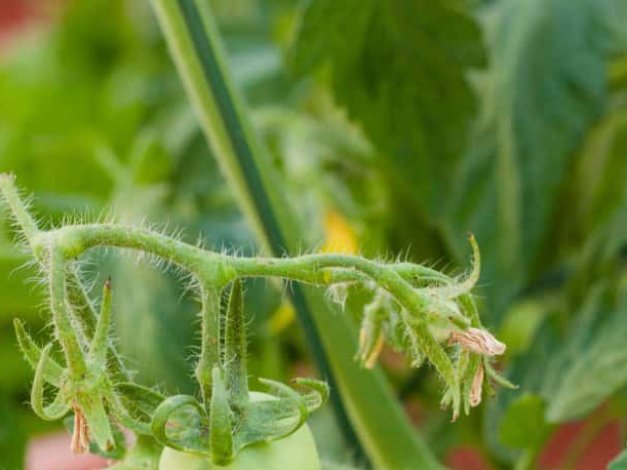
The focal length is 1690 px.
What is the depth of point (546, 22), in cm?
43.4
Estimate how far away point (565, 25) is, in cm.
43.1
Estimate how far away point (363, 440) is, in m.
0.370
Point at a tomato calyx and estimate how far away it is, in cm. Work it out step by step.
Position in the image: (233, 401)
Opposite edges: (162, 443), (317, 381)
Apparent size = sqrt((317 - 162)^2 + (443 - 381)^2) = 167 px
Real size: about 2.7 cm
Depth = focal length * real size / apparent size = 1690 * 2.7 / 167 = 27.3 cm
